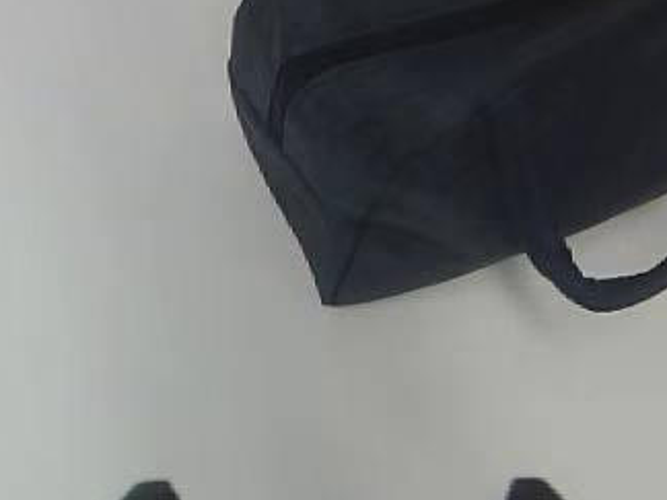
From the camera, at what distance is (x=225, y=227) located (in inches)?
19.87

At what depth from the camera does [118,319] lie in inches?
19.17

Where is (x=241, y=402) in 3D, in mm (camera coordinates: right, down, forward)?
(-44, 73, 480)

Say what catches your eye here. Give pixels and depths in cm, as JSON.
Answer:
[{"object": "lunch bag", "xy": [530, 75], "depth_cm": 34.2}]

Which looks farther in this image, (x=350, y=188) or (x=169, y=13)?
(x=169, y=13)

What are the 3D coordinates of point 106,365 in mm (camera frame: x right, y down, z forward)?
(-109, 55, 480)

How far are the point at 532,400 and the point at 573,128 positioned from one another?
17.2 cm

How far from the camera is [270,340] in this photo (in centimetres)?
49.0

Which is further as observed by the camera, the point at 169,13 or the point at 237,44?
the point at 169,13

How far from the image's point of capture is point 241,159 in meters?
0.52

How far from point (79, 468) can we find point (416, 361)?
0.17 meters

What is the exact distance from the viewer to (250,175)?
0.51 metres

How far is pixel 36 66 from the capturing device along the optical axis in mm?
522

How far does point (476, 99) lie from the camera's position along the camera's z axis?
33.8 centimetres

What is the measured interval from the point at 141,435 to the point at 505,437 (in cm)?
17.3

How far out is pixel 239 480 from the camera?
0.47m

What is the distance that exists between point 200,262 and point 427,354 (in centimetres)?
12.0
